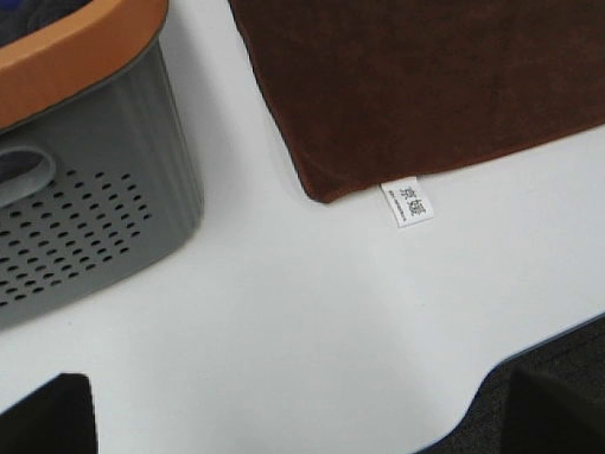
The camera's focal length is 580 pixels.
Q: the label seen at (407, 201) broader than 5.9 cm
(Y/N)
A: N.
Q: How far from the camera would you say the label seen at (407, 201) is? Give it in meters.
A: About 0.40 m.
